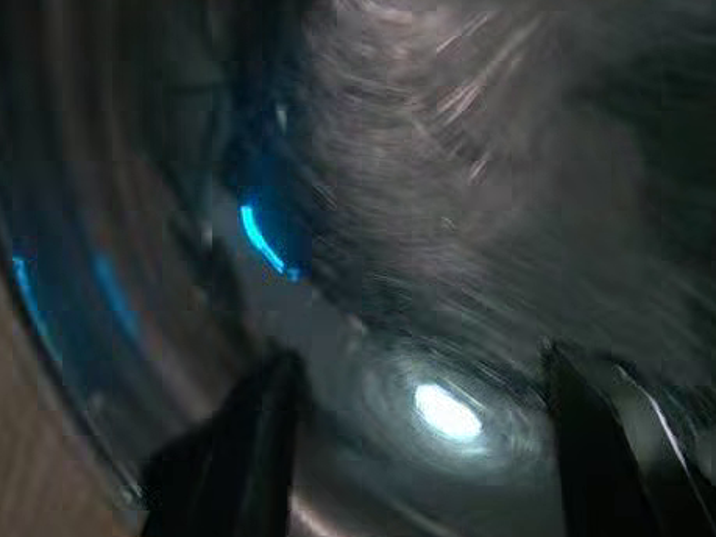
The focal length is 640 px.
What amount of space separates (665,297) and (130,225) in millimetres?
110

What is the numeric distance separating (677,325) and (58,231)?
132 mm

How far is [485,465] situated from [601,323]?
35 mm

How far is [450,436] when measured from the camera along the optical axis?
121mm

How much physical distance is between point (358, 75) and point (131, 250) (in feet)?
0.207

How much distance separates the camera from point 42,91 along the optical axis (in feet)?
0.491

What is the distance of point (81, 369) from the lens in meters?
0.154

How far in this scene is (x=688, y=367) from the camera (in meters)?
0.100

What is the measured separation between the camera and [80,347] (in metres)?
0.145

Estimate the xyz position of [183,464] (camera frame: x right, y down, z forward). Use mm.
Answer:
(-20, 23, 73)

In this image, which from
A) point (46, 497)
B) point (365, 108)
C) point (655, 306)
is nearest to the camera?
point (655, 306)

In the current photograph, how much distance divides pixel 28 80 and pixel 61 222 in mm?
34

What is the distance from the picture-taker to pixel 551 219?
11.4 centimetres

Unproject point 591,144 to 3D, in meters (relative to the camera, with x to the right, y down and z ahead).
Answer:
(0.041, -0.022, 0.112)

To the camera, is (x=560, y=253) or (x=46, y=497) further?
(x=46, y=497)

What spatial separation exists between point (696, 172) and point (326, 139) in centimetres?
6.7

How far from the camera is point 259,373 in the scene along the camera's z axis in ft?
0.292

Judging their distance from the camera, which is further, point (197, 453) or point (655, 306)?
point (655, 306)

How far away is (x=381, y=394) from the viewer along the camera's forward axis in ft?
0.385

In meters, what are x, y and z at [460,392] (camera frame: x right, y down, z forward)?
(0.018, 0.021, 0.109)

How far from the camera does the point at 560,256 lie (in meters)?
0.112

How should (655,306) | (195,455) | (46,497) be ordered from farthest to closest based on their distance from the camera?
1. (46,497)
2. (655,306)
3. (195,455)

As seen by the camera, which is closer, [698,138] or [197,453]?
[197,453]
